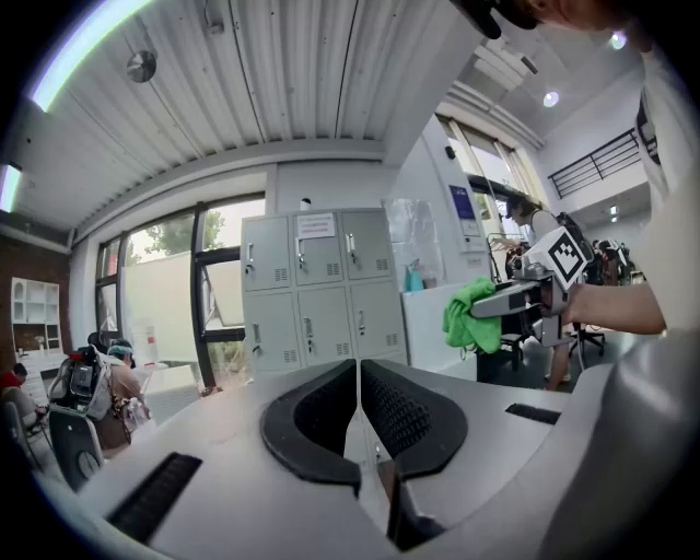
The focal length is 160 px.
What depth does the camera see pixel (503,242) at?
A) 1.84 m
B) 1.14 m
A) 1.84 m
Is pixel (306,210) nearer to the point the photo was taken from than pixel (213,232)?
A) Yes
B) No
A) Yes
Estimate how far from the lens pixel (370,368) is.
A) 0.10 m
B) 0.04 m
A) 0.10 m
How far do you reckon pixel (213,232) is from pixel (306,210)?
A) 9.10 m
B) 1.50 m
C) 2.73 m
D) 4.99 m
B) 1.50 m
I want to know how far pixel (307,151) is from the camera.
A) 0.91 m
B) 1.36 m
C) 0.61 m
B) 1.36 m
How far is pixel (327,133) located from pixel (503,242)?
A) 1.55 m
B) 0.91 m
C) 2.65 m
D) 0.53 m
C) 2.65 m
